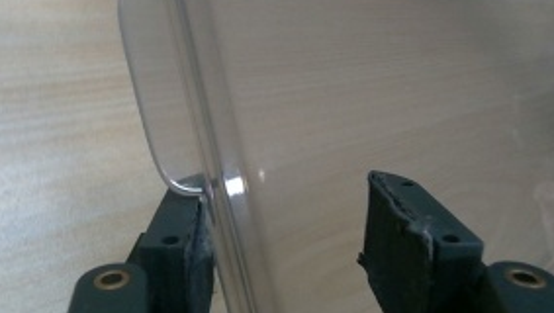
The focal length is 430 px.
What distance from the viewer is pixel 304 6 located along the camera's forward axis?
20.8cm

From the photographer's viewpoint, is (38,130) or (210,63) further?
(210,63)

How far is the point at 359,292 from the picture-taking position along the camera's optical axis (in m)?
0.153

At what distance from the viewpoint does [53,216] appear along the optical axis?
0.104 meters

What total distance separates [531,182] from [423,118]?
0.303 feet

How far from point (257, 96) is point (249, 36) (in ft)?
0.096

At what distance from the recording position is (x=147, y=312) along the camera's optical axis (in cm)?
5.9

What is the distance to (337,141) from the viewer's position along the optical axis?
184 mm

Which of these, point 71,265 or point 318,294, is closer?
point 71,265

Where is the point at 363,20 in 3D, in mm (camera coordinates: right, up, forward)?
(46, 72, 232)

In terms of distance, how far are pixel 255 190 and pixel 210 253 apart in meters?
0.054

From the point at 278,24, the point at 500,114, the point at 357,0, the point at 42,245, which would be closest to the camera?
the point at 42,245

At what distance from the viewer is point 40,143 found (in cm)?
11.0

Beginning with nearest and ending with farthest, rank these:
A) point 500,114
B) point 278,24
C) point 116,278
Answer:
1. point 116,278
2. point 278,24
3. point 500,114

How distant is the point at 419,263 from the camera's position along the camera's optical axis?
75 millimetres

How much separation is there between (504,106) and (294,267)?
0.707 ft

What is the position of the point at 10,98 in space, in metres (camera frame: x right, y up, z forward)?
(-0.072, 0.016, 0.111)

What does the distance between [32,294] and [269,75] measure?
0.118m

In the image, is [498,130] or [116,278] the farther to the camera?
[498,130]

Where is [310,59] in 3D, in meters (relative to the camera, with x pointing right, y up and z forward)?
(0.015, 0.043, 0.194)

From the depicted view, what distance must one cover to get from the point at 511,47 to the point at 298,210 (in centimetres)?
26.4

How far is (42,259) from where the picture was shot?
0.099 metres

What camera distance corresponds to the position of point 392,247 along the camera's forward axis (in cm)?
8.6
